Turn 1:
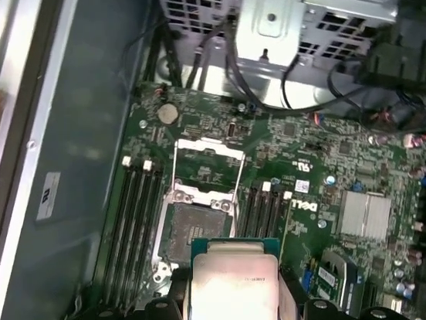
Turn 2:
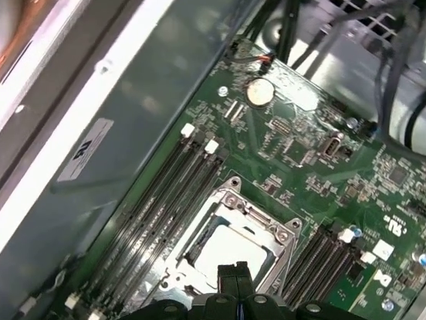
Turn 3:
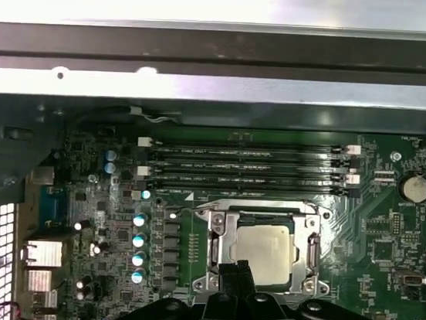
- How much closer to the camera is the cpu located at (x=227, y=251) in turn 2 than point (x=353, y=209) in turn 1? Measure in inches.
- 2.6 inches
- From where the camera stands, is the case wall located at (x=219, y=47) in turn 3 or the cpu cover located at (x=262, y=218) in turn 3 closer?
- the case wall
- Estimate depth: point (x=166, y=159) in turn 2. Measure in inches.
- ~9.0 inches
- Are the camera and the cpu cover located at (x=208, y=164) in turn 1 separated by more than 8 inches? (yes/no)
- yes
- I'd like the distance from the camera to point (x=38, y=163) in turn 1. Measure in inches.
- ~6.3 inches
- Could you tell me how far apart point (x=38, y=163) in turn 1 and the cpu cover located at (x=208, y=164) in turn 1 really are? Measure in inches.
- ~6.7 inches
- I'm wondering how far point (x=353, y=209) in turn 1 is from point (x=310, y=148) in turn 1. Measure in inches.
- ~2.8 inches
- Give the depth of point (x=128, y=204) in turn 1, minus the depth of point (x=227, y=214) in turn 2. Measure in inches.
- 3.1 inches
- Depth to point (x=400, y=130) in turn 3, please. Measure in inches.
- ~8.3 inches
